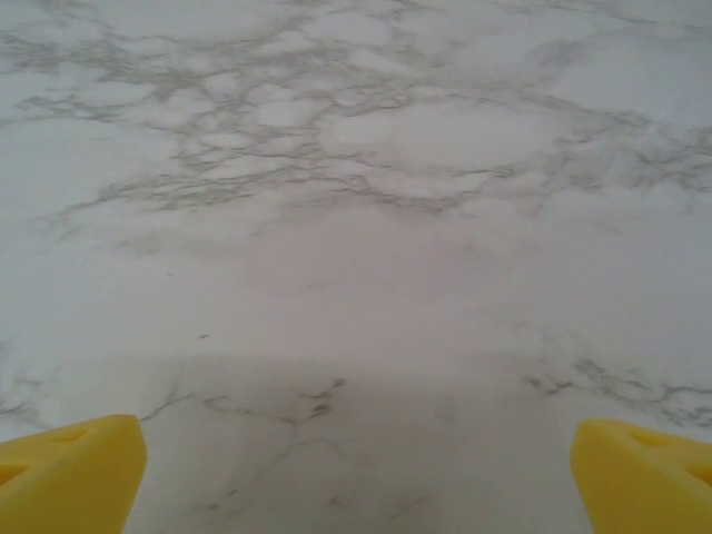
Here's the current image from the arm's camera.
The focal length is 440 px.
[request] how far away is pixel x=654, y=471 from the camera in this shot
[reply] Maybe 6.9 centimeters.
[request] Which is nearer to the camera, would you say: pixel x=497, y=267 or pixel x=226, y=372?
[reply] Should be pixel x=226, y=372.
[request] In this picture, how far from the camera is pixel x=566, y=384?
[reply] The camera is 14.8 centimeters from pixel x=566, y=384.
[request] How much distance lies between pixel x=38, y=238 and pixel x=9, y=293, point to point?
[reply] That's roughly 2.6 centimeters.
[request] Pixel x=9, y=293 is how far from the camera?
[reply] 16.1 centimeters.
